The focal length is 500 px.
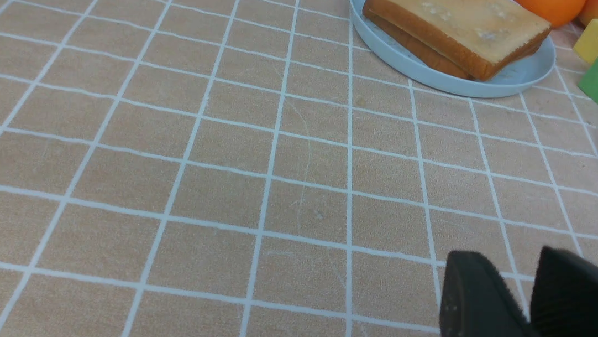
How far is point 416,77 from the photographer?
0.377m

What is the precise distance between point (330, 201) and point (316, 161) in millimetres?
31

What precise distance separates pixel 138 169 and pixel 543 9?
410 millimetres

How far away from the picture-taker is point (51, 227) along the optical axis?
0.239m

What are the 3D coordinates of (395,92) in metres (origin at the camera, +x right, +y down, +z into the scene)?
(0.072, -0.057, 0.368)

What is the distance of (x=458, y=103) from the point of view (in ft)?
1.228

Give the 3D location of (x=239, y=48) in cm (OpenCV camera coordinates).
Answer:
(-4.4, -8.7, 36.6)

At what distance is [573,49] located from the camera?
472 millimetres

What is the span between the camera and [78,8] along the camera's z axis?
14.24 inches

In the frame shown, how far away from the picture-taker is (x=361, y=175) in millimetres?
301

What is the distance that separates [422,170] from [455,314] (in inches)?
8.71

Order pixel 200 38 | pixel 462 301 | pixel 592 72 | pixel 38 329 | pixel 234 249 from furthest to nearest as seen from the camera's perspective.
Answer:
pixel 592 72, pixel 200 38, pixel 234 249, pixel 38 329, pixel 462 301

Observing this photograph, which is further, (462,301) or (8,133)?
(8,133)

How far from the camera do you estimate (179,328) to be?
0.712ft

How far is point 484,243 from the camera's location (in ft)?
0.929

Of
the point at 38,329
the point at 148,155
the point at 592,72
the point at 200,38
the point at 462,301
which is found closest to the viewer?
the point at 462,301

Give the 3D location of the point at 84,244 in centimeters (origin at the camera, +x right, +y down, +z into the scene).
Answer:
(-9.9, 3.5, 23.6)

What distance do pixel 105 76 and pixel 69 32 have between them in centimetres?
5.2

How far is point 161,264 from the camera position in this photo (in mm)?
236

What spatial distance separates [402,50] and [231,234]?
0.227 metres

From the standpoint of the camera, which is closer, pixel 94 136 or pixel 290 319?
pixel 290 319

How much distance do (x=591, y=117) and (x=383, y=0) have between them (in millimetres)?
193

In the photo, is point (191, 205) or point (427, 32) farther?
point (427, 32)
